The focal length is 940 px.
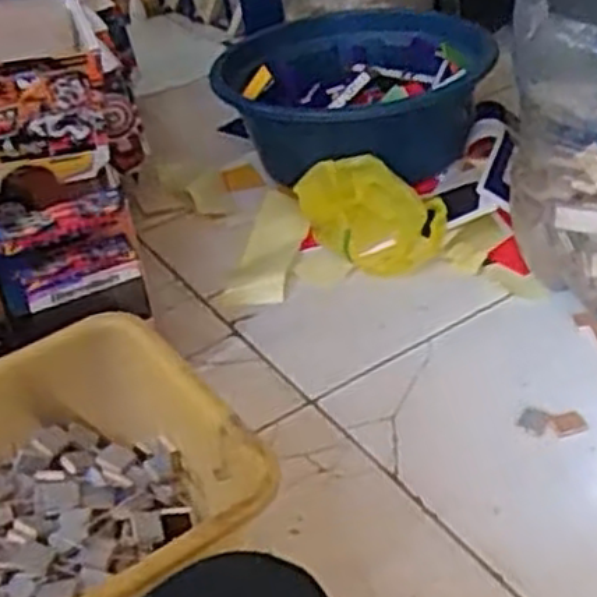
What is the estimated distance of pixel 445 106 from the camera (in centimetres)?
103.5

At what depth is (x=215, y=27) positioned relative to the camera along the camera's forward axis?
163.3 centimetres

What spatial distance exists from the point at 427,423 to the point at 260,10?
0.924m

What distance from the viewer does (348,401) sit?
0.837m

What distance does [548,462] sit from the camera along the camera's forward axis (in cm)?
74.3

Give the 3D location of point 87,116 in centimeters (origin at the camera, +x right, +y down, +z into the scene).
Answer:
(-19.0, -16.5, 84.7)

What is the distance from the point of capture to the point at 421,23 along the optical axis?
4.192 ft

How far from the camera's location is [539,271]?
91.5cm

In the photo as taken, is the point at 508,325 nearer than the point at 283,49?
Yes

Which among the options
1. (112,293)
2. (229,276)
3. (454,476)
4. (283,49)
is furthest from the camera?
(283,49)

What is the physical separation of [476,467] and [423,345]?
15.6 centimetres

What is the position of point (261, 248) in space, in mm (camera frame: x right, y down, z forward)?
(-39, -55, 1021)

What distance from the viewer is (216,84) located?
115.3cm

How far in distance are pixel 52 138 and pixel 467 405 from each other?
0.436 meters

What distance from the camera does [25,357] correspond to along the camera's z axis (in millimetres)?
744

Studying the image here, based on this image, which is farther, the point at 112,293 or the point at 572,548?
the point at 112,293

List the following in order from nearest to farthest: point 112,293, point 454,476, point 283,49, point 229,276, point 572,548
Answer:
point 572,548 < point 454,476 < point 112,293 < point 229,276 < point 283,49

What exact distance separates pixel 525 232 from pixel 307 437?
0.987 ft

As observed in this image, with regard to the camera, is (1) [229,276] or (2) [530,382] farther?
(1) [229,276]

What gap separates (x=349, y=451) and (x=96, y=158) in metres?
0.360

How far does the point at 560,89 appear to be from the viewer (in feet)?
2.531

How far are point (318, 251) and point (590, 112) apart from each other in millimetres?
351

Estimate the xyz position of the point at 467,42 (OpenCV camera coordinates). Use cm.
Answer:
(23.3, -35.1, 124.4)
